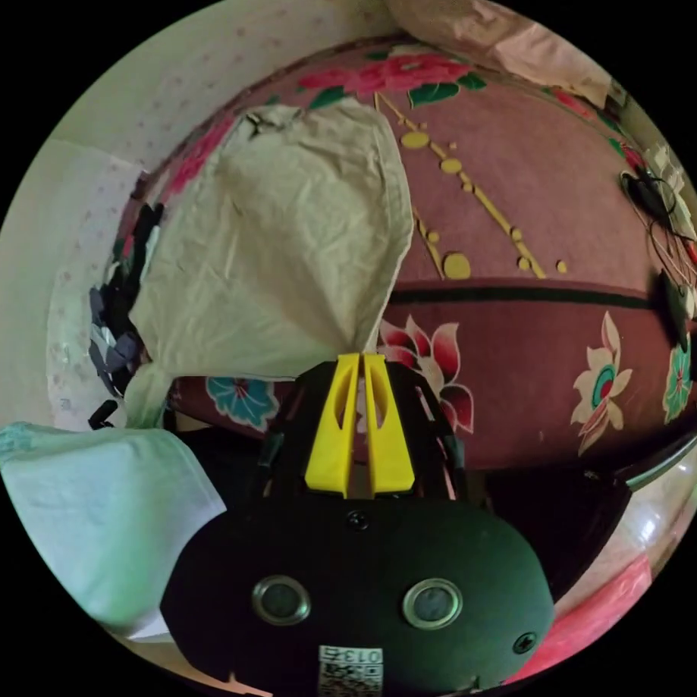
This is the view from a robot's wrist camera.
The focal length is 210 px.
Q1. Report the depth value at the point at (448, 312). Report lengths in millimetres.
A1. about 221 mm

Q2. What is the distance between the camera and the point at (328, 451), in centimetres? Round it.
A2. about 7 cm

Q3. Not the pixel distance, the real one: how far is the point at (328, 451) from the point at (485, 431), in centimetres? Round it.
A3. about 22 cm

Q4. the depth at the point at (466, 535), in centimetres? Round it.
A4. about 4 cm

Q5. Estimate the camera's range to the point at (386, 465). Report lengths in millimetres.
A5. about 62 mm

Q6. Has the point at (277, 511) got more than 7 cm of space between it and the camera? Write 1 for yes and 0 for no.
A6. 0

